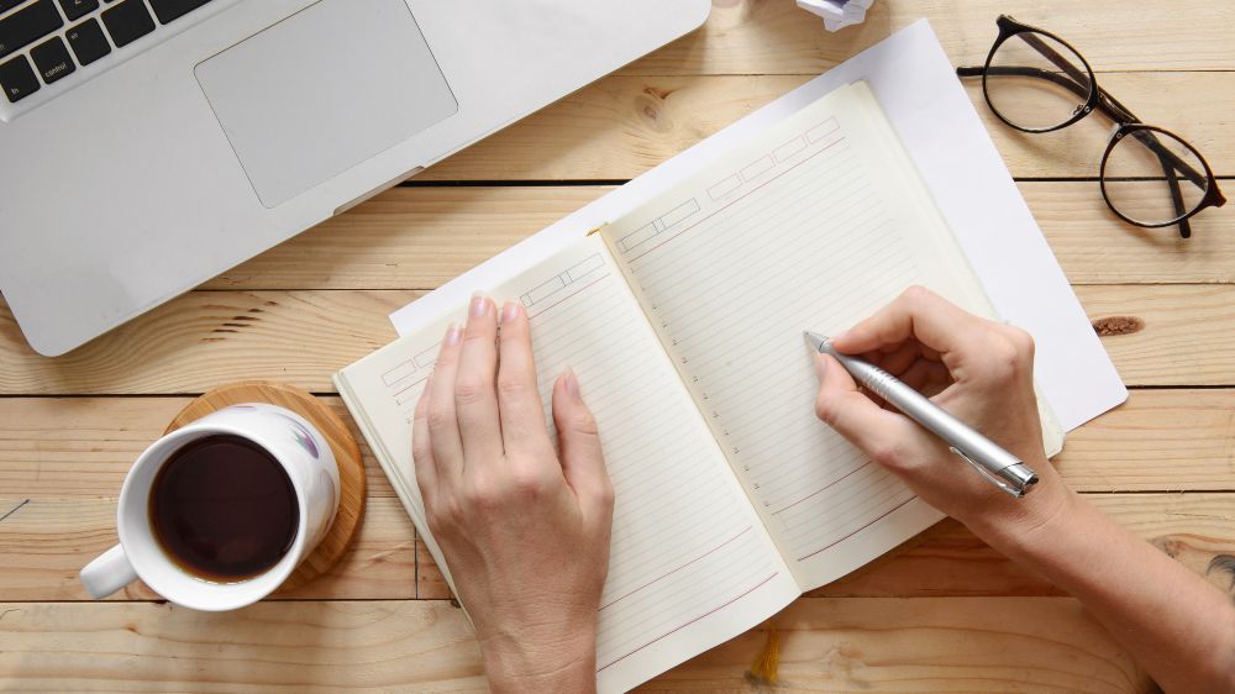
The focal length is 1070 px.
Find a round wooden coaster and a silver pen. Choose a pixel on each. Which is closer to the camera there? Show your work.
Round wooden coaster: pixel (337, 447), depth ≈ 54.5 cm
Silver pen: pixel (937, 422), depth ≈ 47.5 cm
Depths: 47.5 < 54.5
Closer to the camera: silver pen
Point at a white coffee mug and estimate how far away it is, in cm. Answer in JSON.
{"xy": [152, 556], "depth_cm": 47.9}
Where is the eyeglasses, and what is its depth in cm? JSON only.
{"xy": [1070, 96], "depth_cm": 55.4}
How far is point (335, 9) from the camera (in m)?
0.52
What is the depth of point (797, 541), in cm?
53.9
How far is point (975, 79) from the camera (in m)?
0.55
